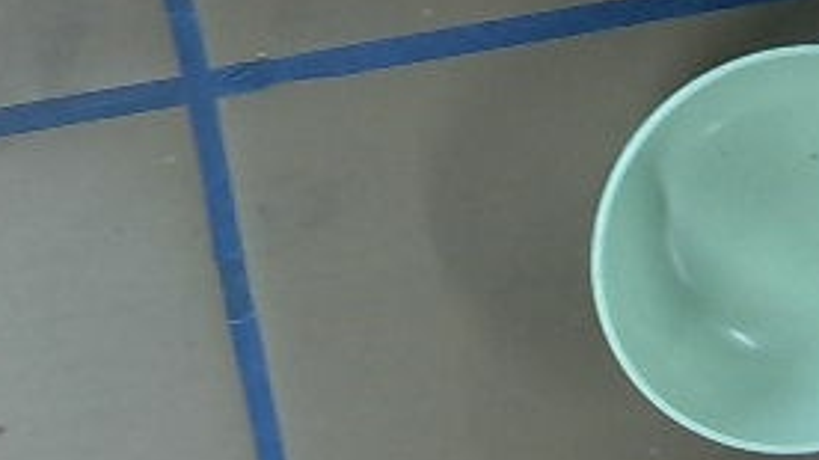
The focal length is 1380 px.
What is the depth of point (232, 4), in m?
0.47
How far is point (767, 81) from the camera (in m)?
0.45
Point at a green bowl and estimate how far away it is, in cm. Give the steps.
Position in the image: (802, 224)
Endpoints: (799, 48), (799, 452)
Size in pixels = 452 - 48 = 404 px
Physical size ≈ 13.1 cm
Distance = focal length * physical size / size in pixels = 1380 * 13.1 / 404 = 44.7 cm
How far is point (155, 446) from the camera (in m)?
0.49
